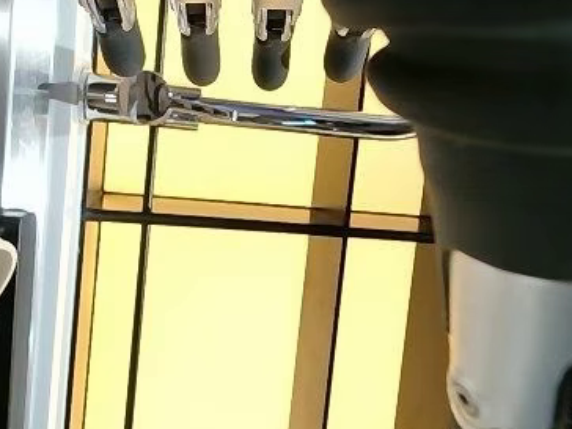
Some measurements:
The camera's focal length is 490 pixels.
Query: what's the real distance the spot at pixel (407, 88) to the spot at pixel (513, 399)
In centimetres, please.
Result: roughly 5 centimetres
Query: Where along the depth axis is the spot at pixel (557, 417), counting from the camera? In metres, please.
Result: That's 0.08 metres.
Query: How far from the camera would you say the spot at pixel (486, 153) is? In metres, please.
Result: Roughly 0.06 metres from the viewpoint.
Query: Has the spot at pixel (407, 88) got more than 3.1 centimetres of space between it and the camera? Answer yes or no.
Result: yes
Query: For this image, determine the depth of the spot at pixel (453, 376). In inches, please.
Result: It's about 4 inches away.
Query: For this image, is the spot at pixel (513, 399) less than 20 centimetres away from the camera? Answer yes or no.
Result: yes
